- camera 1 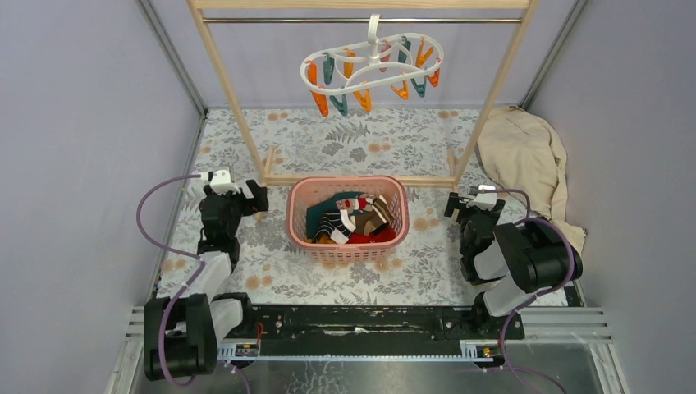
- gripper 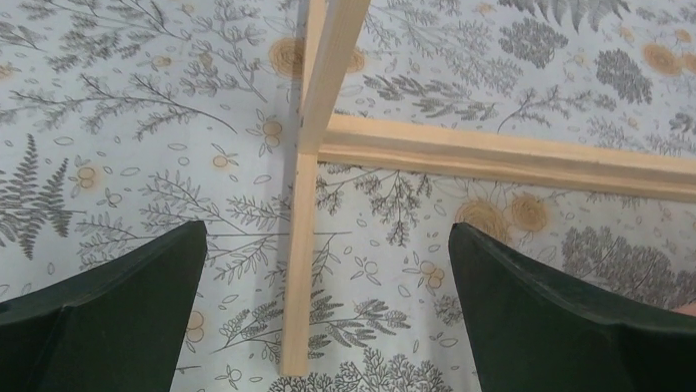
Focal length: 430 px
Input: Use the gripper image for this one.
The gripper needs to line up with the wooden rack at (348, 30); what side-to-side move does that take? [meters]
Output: 0.007 m to the right
